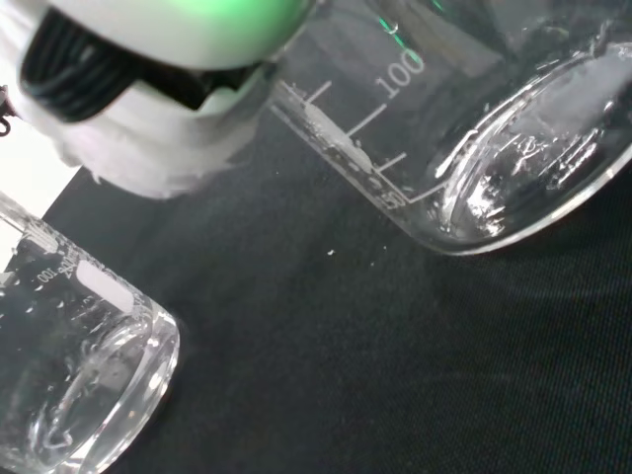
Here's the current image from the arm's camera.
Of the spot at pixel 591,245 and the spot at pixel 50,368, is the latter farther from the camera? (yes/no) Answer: Yes.
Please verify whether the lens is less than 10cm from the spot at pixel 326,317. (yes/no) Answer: No.
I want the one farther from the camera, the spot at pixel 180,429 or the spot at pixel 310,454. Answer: The spot at pixel 180,429.
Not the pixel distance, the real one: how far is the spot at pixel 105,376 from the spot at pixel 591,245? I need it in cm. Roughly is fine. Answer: ~14cm.
